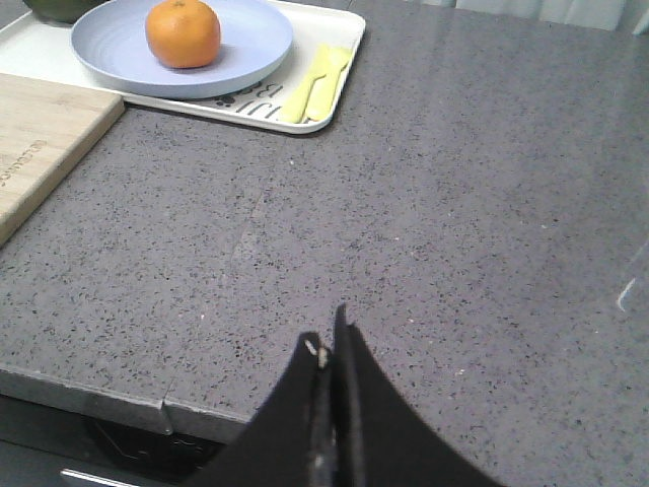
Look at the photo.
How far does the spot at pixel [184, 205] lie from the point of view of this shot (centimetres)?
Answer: Looks like 39 cm.
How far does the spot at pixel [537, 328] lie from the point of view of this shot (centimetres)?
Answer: Looks like 33 cm.
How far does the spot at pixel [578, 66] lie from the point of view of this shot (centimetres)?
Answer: Looks like 59 cm.
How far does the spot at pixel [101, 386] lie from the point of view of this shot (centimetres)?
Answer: Looks like 29 cm.
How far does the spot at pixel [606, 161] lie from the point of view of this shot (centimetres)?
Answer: Looks like 46 cm.
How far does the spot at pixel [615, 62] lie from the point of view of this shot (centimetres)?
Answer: Looks like 60 cm.
